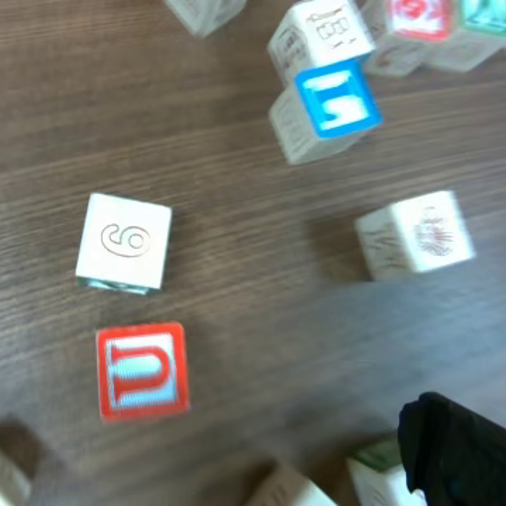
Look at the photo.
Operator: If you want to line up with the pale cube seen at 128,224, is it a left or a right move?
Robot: left
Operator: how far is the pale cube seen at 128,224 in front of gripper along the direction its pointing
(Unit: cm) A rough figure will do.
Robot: approx. 8 cm
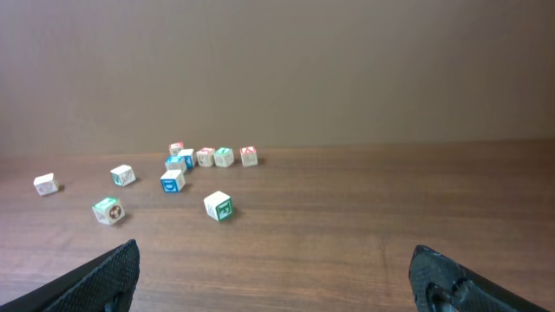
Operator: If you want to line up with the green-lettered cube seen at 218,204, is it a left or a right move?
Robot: left
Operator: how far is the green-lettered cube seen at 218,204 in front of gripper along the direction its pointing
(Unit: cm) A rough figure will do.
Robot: approx. 27 cm
